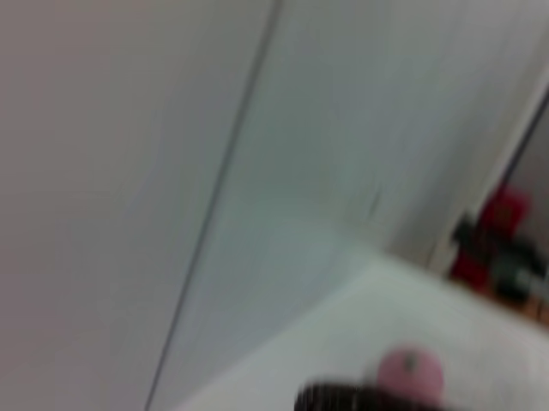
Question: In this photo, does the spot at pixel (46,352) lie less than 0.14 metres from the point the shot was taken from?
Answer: No

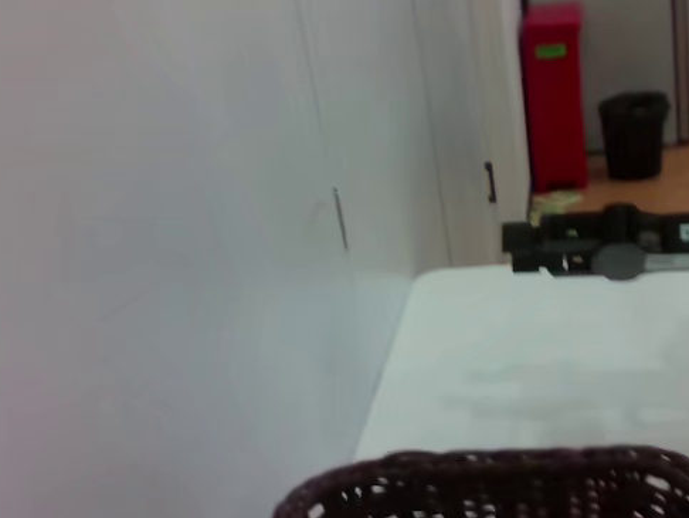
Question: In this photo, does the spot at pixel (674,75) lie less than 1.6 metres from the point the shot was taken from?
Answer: No

